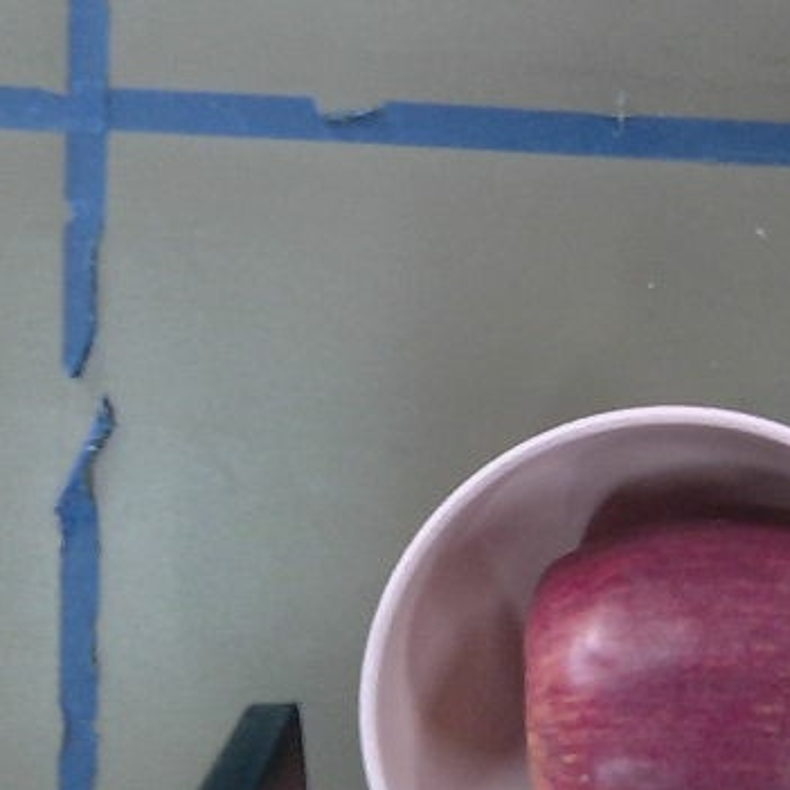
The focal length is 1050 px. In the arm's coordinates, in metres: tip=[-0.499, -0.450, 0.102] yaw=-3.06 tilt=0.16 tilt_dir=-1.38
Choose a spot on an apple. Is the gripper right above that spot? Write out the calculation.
Apple: at (719, 761)
Where the gripper would land: (611, 690)
Gap right in the image ≈ 0.018 m
Gap up in the image ≈ -0.013 m
Image right, in the arm's axes = (cos(yaw), sin(yaw)) = (cos(-3.06), sin(-3.06)) = (-0.997, -0.082)
Image up, in the arm's axes = (-sin(yaw), cos(yaw)) = (0.082, -0.997)
Move = gap right × image right + gap up × image up = 0.018 × (-0.997, -0.082) + (-0.013) × (0.082, -0.997) = (-0.019, 0.011) m
New position = tip + move = (-0.499, -0.450) + (-0.019, 0.011) = (-0.518, -0.439) m
Distance to move = √((-0.019)² + 0.011²) = 0.022 m
Lined up (within 0.02 m)? 0.022 ≥ 0.02, so no
